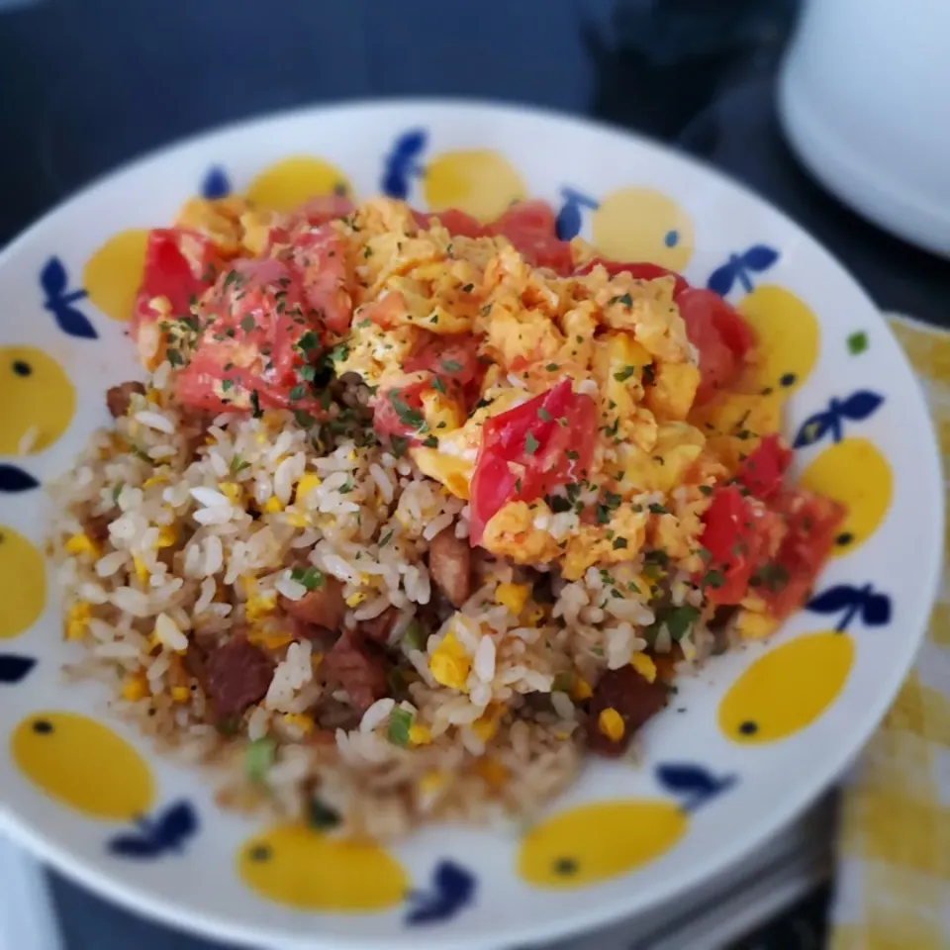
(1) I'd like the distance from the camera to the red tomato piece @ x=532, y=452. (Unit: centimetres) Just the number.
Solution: 35.4
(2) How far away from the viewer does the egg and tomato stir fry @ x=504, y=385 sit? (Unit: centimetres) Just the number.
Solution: 36.7
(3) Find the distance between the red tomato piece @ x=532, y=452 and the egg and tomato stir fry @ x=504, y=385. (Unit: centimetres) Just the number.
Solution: 2.3
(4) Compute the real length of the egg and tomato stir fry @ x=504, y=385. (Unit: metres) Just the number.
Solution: 0.189
